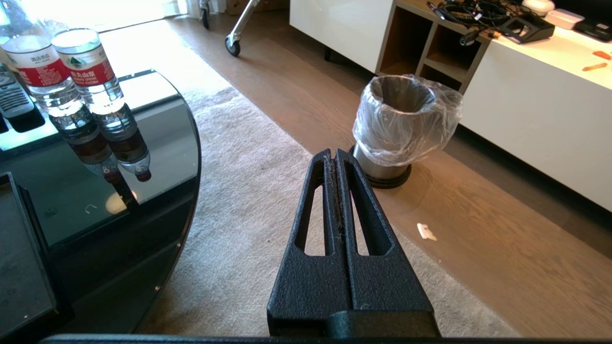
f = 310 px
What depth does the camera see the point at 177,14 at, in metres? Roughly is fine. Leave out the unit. 1.91
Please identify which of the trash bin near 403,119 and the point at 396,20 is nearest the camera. trash bin near 403,119
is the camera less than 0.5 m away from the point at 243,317 no
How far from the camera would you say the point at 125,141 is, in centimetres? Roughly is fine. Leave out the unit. 49
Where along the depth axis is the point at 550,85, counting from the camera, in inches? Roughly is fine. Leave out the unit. 34
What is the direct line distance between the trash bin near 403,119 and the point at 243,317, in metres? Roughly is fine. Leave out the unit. 0.66
